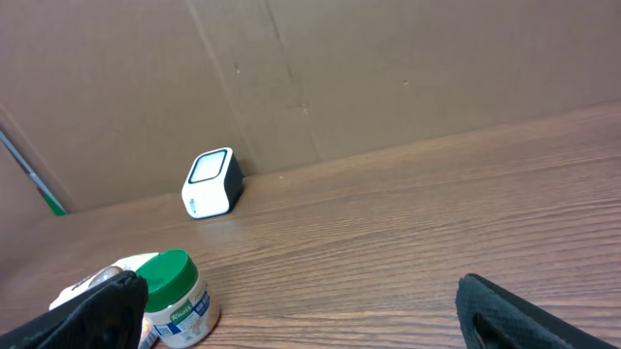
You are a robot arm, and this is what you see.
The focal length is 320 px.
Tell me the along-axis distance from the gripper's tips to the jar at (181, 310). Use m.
0.150 m ahead.
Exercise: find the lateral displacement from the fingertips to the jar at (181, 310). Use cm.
It comes to 12.4 cm to the left.
